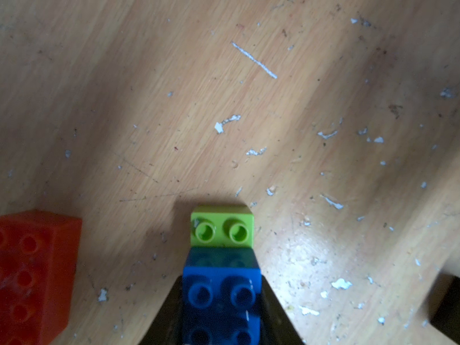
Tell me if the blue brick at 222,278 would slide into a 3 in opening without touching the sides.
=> yes
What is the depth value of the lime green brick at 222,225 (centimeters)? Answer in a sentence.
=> The camera is separated from the lime green brick at 222,225 by 9.1 cm.
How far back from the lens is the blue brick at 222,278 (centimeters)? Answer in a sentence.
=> Seen from the camera, the blue brick at 222,278 lies at a depth of 7.4 cm.
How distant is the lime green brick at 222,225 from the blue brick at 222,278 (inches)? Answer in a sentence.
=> From the blue brick at 222,278 to the lime green brick at 222,225 it is 0.9 in.
